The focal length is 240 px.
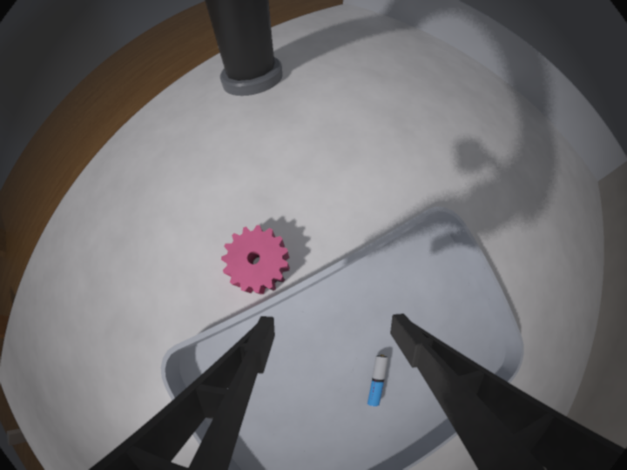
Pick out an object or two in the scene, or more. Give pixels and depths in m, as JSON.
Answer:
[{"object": "battery", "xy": [377, 380], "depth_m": 0.158}, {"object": "tray", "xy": [343, 346], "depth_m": 0.176}, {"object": "gear", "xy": [248, 252], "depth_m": 0.180}]

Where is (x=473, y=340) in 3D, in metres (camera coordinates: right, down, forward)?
(0.155, 0.103, 0.176)

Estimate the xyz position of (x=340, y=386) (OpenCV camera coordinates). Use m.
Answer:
(0.023, 0.124, 0.165)

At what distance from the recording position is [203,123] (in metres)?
0.253

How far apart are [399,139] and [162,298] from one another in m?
0.305

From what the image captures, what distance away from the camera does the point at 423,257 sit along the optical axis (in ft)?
0.661

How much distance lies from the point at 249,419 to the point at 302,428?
0.046 meters

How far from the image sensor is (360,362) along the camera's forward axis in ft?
0.565

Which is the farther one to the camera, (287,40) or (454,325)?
(287,40)

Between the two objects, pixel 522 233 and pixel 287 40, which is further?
pixel 287 40

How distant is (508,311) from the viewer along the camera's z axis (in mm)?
161

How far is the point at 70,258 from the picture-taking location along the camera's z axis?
19.1 cm

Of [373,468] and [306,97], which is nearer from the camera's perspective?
[373,468]

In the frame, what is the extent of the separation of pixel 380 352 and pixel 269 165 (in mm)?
205

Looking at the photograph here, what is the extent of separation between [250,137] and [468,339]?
31.1 centimetres

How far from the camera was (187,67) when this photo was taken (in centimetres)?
152.8

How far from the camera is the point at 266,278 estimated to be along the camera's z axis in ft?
0.570

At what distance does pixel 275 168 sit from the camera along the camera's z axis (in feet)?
0.757
